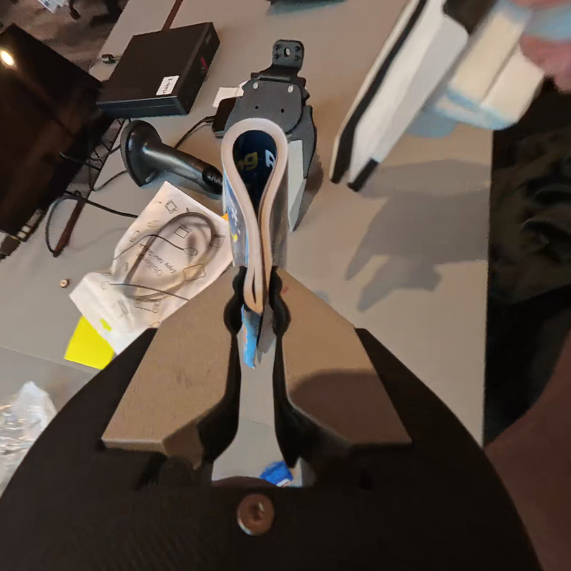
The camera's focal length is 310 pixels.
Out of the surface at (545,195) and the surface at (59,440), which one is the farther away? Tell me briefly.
Probably the surface at (545,195).
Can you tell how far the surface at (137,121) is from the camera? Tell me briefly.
Around 0.409 metres.
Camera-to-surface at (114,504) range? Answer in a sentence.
The surface at (114,504) sits about 0.047 metres away.
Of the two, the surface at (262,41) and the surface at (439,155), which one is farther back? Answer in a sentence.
I think the surface at (262,41).
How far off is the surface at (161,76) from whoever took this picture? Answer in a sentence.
The camera is 0.529 metres from the surface at (161,76).
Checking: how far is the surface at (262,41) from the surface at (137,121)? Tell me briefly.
Roughly 0.299 metres.
